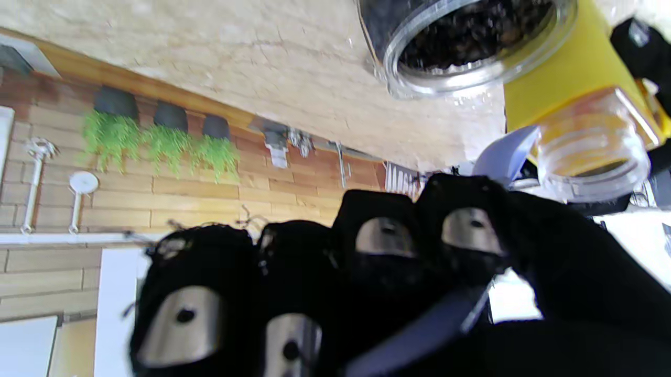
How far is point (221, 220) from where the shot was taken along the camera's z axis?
52.5cm

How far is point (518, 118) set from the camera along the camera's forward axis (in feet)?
0.563

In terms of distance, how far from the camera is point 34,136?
0.379 metres

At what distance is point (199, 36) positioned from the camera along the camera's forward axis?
0.318 m

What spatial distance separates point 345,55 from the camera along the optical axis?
1.199ft

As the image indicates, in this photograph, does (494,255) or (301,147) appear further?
(301,147)

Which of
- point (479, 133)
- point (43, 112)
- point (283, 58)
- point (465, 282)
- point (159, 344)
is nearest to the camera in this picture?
point (159, 344)

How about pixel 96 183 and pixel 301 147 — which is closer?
pixel 96 183

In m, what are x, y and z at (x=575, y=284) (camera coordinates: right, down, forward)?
(0.066, 0.026, 0.077)

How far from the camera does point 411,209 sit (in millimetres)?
100

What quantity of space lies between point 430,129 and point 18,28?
633 millimetres

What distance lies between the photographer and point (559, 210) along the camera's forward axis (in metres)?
0.093

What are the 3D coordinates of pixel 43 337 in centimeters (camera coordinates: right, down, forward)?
(-34.7, 17.9, 33.3)

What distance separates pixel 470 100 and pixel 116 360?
667 millimetres

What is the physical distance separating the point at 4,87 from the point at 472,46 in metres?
0.563

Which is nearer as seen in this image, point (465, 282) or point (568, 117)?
point (465, 282)

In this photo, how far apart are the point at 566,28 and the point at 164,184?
527 mm

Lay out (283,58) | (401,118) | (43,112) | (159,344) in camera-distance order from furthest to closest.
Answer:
(401,118) > (43,112) > (283,58) > (159,344)

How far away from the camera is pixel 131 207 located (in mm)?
435

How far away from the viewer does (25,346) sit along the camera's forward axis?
1.051 ft

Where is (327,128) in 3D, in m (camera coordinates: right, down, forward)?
(-0.015, -0.119, 0.583)

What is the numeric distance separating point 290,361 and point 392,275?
3.4 centimetres

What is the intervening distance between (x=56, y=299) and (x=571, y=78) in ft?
1.807
